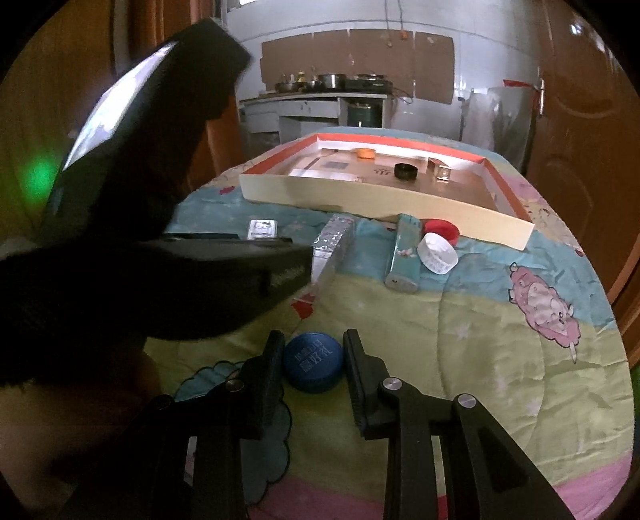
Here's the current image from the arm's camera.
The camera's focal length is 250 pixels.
In this picture, how far from the camera is the point at (432, 114) in centimetres? Say it as you would aloud. one hundred fifty-eight centimetres
I'd like to know the distance between the point at (458, 359) and the point at (466, 131). Report lengths in centimetres. Say it as you would aloud. one hundred sixty-one centimetres
Which is the far one, the blue cap @ (313, 362) or the tray @ (380, 200)? the tray
Estimate how far from the lens the quilted table @ (500, 360) is. Report lengths in centimetres. Say it as you would aloud. ten centimetres
I'd like the distance from the camera to the point at (515, 237). Report lengths in centimetres. Say it as you would aloud. sixteen centimetres
